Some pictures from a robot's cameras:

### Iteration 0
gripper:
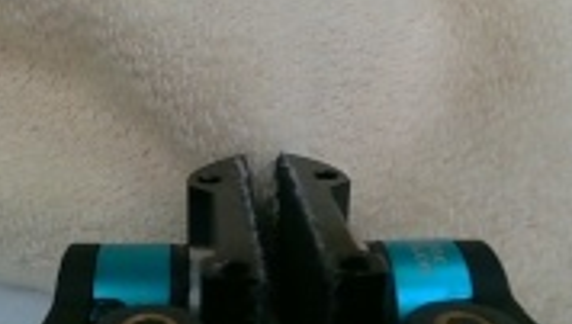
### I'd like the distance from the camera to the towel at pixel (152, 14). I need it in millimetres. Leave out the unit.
107


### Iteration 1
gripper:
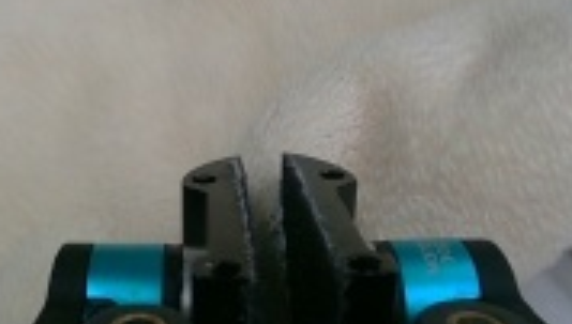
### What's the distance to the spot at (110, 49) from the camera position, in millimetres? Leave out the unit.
165

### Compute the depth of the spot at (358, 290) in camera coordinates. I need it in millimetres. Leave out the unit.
75

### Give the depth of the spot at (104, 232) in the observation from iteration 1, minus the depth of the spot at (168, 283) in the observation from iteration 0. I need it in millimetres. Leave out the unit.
53

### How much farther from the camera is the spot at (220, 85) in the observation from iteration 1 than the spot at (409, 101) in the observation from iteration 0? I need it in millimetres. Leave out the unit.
52

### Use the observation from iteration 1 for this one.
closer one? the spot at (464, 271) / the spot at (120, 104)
spot at (464, 271)

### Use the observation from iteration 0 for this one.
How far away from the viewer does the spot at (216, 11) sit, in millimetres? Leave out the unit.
113

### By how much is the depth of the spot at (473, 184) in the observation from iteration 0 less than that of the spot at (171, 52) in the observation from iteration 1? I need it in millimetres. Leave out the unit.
63

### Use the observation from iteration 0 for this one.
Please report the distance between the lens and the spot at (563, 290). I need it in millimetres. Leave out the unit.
96

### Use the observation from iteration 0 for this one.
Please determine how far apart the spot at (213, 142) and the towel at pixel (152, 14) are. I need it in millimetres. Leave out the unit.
23

